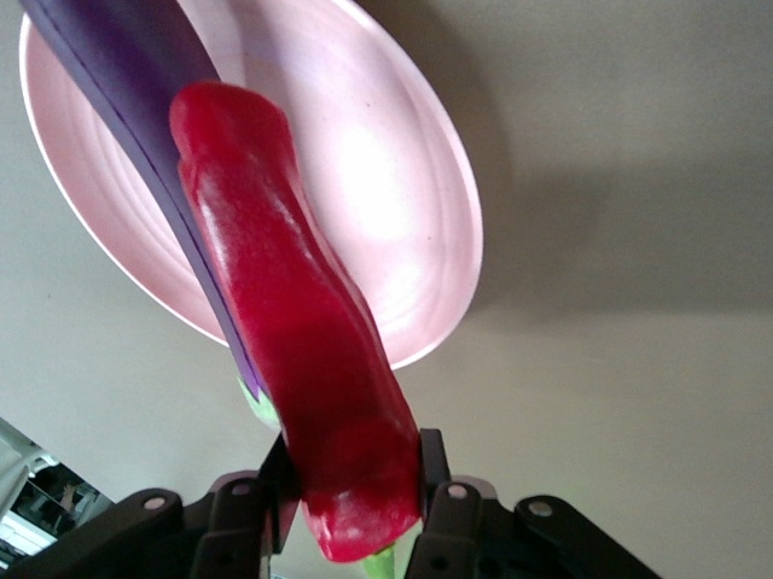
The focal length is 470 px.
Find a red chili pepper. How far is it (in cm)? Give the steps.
Position in the image: (304, 320)
Endpoints: (216, 82), (388, 545)
Span in pixels = sqrt((388 - 216)**2 + (545 - 82)**2) = 494 px
Real span ~ 13.0 cm
Distance = focal length * real span / span in pixels = 470 * 13.0 / 494 = 12.4 cm
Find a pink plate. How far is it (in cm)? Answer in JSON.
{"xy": [384, 165], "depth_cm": 17.8}
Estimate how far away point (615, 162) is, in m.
0.16
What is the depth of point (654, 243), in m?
0.17
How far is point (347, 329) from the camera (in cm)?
11.9
